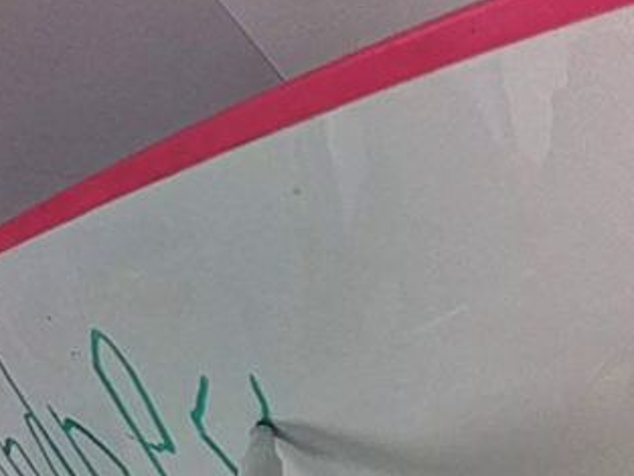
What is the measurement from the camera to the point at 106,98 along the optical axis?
0.657m

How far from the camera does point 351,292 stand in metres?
0.105

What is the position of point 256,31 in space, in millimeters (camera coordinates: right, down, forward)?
(-63, -223, 730)

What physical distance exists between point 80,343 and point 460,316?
0.091 metres

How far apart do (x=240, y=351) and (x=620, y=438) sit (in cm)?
6.7

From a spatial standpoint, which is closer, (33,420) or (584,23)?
(584,23)

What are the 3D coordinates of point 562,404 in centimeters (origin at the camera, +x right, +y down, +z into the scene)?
(3.6, 2.3, 9.6)

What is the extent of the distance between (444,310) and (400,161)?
2.3 centimetres

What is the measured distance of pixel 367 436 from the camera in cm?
11.9

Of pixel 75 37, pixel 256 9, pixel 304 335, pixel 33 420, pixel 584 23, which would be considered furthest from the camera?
pixel 256 9

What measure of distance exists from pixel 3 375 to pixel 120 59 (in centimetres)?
53.9

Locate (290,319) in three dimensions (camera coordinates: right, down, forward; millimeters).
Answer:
(-4, 13, 114)

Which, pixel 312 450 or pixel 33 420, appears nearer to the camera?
pixel 312 450

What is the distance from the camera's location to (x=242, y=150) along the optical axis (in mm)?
102

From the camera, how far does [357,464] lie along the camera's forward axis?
0.124 m

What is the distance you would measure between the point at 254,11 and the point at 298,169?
64.6 cm

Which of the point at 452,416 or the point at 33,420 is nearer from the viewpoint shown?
the point at 452,416

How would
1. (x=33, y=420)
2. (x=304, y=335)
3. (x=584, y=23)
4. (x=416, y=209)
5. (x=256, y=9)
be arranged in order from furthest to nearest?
(x=256, y=9), (x=33, y=420), (x=304, y=335), (x=416, y=209), (x=584, y=23)

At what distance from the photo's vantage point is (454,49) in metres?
0.080

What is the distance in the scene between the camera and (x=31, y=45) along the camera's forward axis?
1.979 ft

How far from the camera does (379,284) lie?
102 millimetres

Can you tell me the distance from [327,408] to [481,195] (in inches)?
2.05

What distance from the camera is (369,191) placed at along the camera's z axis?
3.75 inches
